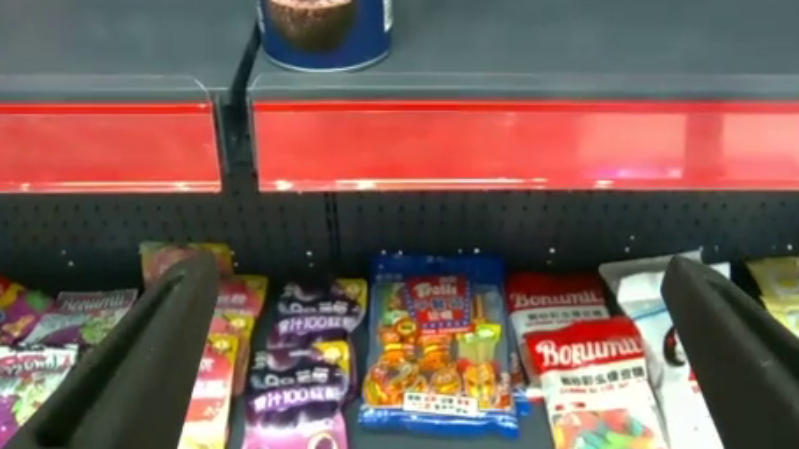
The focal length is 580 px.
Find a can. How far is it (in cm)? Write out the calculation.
Pixel: (322, 9)
Edges: (259, 22), (390, 22)
Size in the image = 390 - 259 = 131 px
Actual size: about 6.1 cm
Distance = focal length * actual size / size in the image = 580 * 6.1 / 131 = 27.0 cm
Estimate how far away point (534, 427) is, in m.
0.599
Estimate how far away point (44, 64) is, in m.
0.270
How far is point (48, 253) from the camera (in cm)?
72.1
